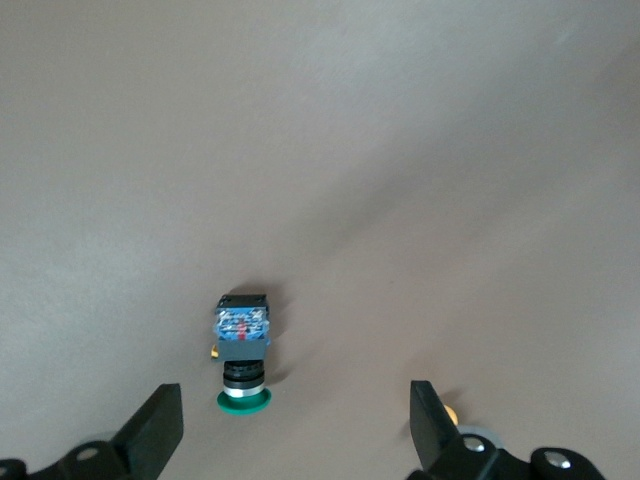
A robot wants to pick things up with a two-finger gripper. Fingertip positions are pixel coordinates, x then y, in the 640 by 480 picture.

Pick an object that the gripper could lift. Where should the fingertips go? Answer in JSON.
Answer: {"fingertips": [[205, 350], [283, 346]]}

